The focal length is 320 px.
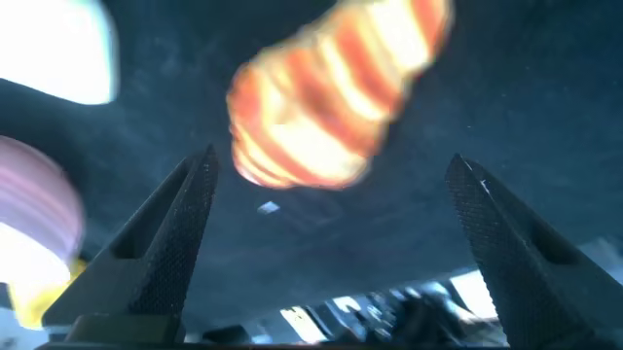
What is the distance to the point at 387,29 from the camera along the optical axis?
126 millimetres

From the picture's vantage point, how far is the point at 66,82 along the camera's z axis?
0.17m

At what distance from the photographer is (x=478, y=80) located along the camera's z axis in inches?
6.25

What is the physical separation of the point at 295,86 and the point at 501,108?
0.11 meters

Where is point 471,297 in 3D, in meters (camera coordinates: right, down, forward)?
(0.192, 0.141, 0.372)

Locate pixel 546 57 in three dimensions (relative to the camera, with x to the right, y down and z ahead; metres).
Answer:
(0.111, -0.056, 0.147)

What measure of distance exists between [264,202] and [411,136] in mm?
130

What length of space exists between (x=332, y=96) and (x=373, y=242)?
0.19 m

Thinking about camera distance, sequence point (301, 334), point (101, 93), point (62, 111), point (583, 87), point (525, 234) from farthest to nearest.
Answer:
point (301, 334) → point (62, 111) → point (101, 93) → point (583, 87) → point (525, 234)

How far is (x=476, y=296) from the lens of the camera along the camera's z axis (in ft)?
1.20

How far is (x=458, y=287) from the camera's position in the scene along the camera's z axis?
352mm

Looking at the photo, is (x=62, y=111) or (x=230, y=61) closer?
(x=230, y=61)

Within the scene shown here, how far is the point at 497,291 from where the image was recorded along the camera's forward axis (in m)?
0.09

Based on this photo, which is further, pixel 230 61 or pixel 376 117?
pixel 230 61

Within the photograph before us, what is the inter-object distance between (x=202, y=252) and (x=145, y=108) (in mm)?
192

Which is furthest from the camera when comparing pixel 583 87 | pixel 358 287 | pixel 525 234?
pixel 358 287

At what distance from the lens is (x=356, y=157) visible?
0.16m

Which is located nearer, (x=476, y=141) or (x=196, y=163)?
(x=196, y=163)

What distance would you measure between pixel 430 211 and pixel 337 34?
0.546 ft

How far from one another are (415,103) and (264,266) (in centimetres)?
25.5

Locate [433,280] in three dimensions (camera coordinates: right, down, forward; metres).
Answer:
(0.133, 0.110, 0.339)

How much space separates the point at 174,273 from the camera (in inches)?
3.38

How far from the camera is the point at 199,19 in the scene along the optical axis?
15.4 cm
